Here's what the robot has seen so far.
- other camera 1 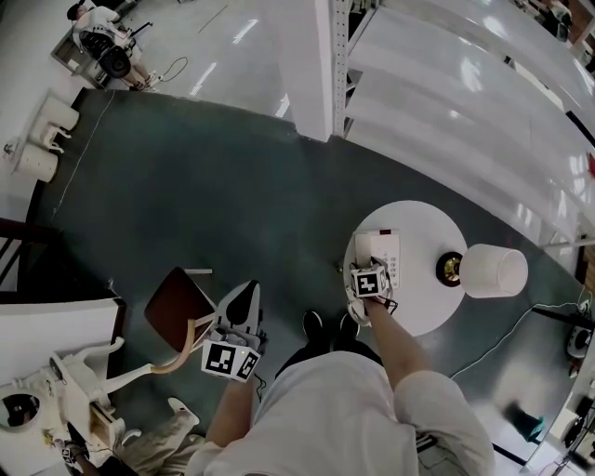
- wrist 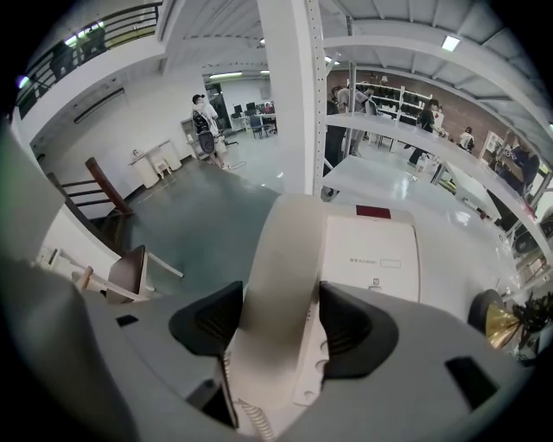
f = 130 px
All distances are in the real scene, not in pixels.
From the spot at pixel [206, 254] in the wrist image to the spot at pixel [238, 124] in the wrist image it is 22.2 feet.
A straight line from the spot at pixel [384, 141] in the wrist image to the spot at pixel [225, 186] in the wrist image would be 17.7 feet long.
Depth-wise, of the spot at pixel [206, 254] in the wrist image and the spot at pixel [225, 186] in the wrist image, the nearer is the spot at pixel [206, 254] in the wrist image.
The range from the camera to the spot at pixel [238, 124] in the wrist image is 17.7 feet.
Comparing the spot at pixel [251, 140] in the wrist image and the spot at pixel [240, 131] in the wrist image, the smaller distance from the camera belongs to the spot at pixel [251, 140] in the wrist image.
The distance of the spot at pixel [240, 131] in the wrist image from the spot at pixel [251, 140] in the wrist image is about 7.1 feet.
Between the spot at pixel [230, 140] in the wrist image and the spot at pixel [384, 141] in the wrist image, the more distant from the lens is the spot at pixel [230, 140] in the wrist image.
